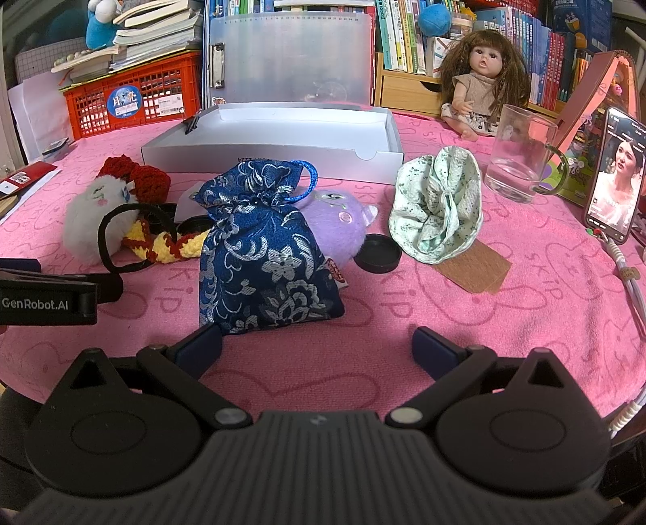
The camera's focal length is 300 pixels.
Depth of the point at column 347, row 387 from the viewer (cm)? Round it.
14 cm.
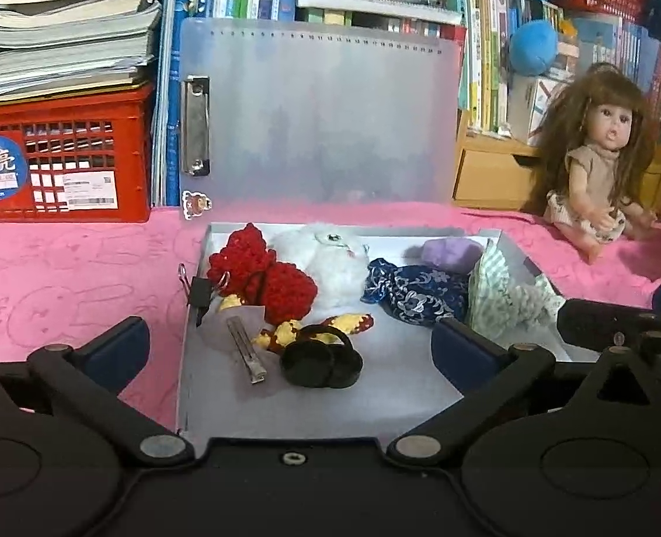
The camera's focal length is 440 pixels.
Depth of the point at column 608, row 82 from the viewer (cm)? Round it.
45 cm.
